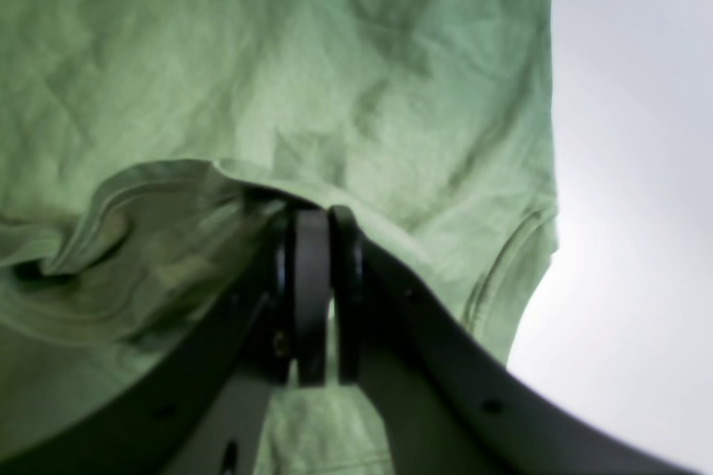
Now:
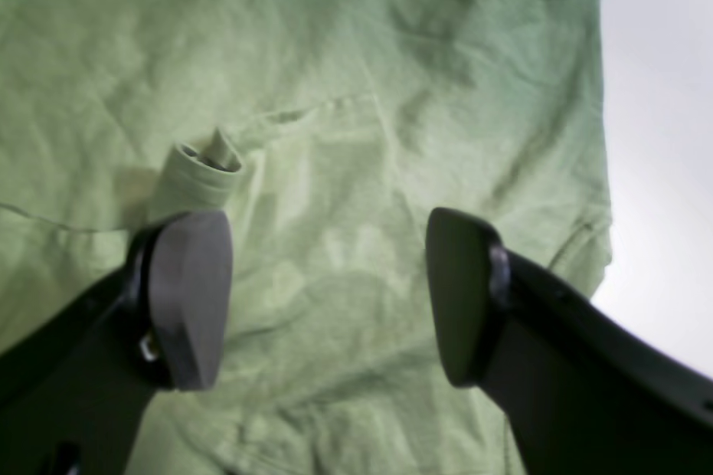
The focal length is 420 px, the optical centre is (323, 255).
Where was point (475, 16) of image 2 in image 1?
[432, 8]
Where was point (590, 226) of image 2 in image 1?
[538, 215]
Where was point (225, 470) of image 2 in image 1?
hidden
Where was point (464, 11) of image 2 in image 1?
[422, 3]
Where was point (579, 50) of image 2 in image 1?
[530, 46]
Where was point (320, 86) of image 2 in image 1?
[278, 71]
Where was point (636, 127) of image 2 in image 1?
[583, 122]
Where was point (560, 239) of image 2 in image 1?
[511, 227]
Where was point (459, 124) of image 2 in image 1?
[416, 114]
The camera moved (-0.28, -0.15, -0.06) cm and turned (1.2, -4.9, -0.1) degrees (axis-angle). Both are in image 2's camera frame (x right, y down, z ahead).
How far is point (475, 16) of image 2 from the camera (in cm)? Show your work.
Same point in image 1: (432, 8)
Lens distortion: small
With the camera's turn undone = (432, 8) rotated by (-1.2, 4.9, 0.1) degrees = (470, 14)
Shift in x = 470 - 475 = -5 px, too small to triangulate
Estimated depth ≈ 23.0 cm
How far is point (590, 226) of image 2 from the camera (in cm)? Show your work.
Same point in image 1: (538, 215)
Lens distortion: small
With the camera's turn undone = (538, 215) rotated by (-1.2, 4.9, 0.1) degrees = (585, 223)
Shift in x = 585 - 590 = -5 px, too small to triangulate
Estimated depth ≈ 22.0 cm
